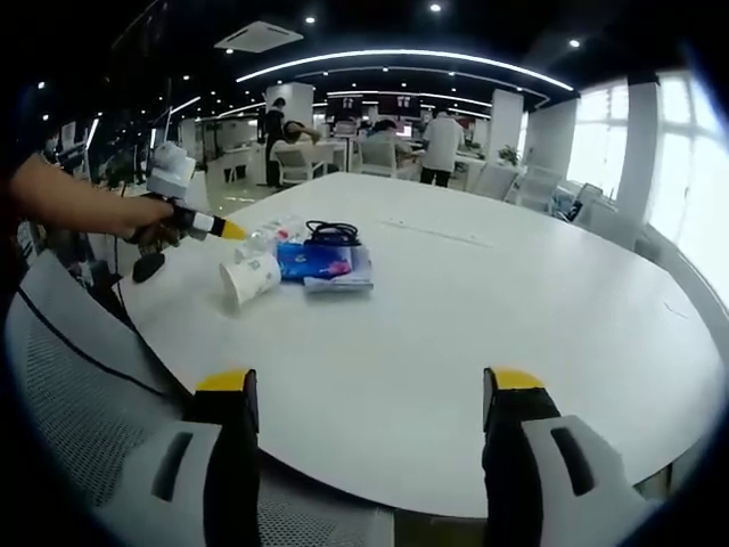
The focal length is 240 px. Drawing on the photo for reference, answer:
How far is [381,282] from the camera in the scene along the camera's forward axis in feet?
1.33

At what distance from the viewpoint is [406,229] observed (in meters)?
0.60

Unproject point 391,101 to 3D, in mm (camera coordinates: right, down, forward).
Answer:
(314, -2293, 2741)

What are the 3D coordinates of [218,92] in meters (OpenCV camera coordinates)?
(-3.888, -4.532, 4.039)

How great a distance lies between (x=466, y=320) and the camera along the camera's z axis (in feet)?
1.08

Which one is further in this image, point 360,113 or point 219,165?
point 219,165

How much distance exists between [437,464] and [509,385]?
153 millimetres

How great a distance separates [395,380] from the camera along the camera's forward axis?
0.24m

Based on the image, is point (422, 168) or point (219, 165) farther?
point (219, 165)

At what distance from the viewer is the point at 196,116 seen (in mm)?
4027

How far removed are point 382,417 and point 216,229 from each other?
0.32m

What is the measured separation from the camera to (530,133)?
4062mm

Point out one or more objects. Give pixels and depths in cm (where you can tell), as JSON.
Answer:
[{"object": "cup", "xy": [248, 276], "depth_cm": 32.2}, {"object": "cable", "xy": [333, 236]}, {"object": "packet", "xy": [324, 268], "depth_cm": 39.3}, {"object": "tabletop", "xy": [513, 296], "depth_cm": 38.0}]

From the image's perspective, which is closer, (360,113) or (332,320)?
(332,320)

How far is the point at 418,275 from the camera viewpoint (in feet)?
1.40

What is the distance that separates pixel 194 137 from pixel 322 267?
21.287 ft

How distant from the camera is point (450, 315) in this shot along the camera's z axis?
339mm

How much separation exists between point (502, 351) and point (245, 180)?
17.583 ft
